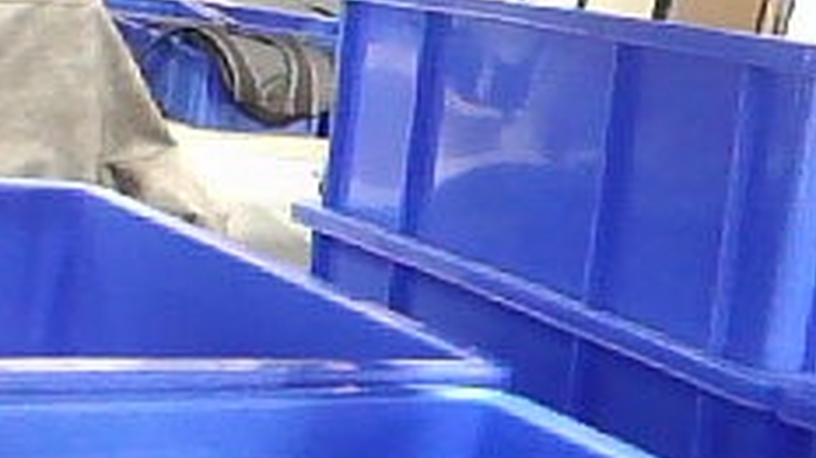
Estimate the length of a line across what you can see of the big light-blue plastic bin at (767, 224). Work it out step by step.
Real size ~ 15.7 cm
Edges: (749, 366), (792, 44)
Size in pixels = sqrt((792 - 749)**2 + (366 - 44)**2) = 325 px
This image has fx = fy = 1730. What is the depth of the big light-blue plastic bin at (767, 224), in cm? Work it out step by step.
Depth = focal length * real size / size in pixels = 1730 * 15.7 / 325 = 83.6 cm
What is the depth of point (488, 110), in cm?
104.7
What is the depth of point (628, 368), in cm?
89.8
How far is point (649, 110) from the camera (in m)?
0.942
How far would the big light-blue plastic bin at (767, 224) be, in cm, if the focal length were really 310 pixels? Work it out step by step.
Depth = focal length * real size / size in pixels = 310 * 15.7 / 325 = 15.0 cm
